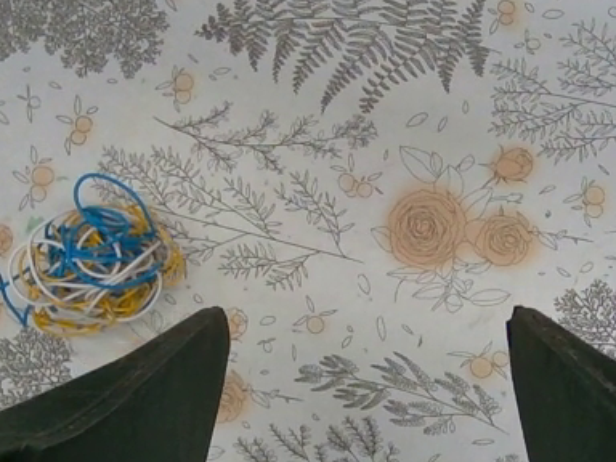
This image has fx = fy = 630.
the table at <389, 58> camera depth: 334 mm
estimated depth of point <247, 169>: 345 mm
distance from the table at <389, 58> to point <283, 119>: 65 mm
